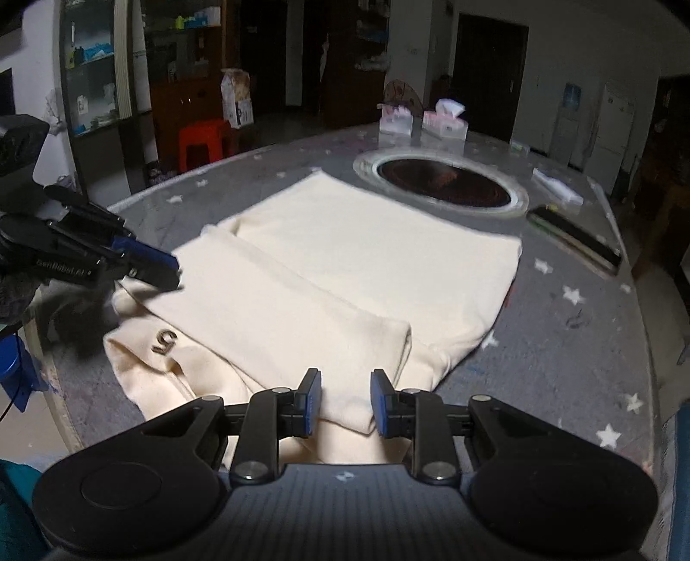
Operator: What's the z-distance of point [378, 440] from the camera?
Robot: Approx. 0.16 m
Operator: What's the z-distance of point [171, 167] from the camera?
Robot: Approx. 1.70 m
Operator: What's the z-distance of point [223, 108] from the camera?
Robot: Approx. 1.90 m
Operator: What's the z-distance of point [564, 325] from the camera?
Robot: Approx. 0.24 m
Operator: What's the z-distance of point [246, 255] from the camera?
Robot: Approx. 0.26 m
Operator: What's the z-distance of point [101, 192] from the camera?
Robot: Approx. 1.39 m
